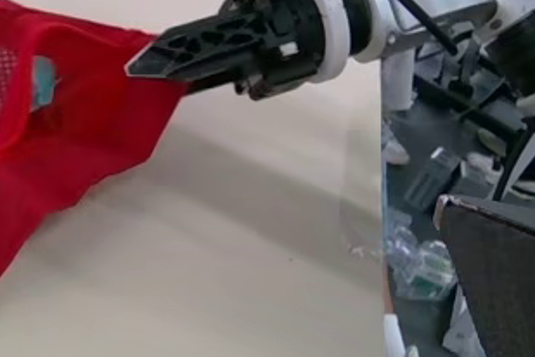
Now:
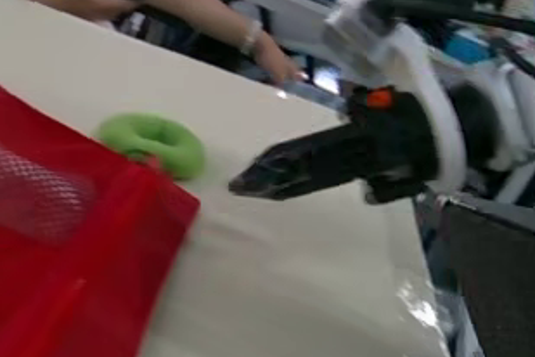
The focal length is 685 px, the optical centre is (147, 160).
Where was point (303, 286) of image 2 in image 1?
[256, 156]
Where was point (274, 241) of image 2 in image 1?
[236, 121]
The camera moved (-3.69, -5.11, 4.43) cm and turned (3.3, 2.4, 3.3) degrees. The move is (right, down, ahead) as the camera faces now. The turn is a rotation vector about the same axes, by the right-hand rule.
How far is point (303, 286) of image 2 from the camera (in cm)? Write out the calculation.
Same point in image 1: (256, 156)
Lens distortion: small
Corrected for the turn = (256, 156) rotated by (-3.3, -2.4, -3.3) degrees = (228, 190)
Disparity in y = 190 − 286 = -96 px
Pixels from centre = 190 − 160 = 30 px
Depth = (focal length × move down − pixels from centre × move ahead) ÷ disparity = (685 × (-5.11) − 30 × 4.43) ÷ (-96) = (-3500.35 − 132.9) ÷ (-96) = -3633.25 ÷ (-96) = 37.8 cm
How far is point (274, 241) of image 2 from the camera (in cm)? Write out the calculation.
Same point in image 1: (236, 121)
Lens distortion: small
Corrected for the turn = (236, 121) rotated by (-3.3, -2.4, -3.3) degrees = (206, 156)
Disparity in y = 156 − 241 = -85 px
Pixels from centre = 156 − 160 = -4 px
Depth = (focal length × move down − pixels from centre × move ahead) ÷ disparity = (685 × (-5.11) − (-4) × 4.43) ÷ (-85) = (-3500.35 − (-17.72)) ÷ (-85) = -3482.63 ÷ (-85) = 41.0 cm
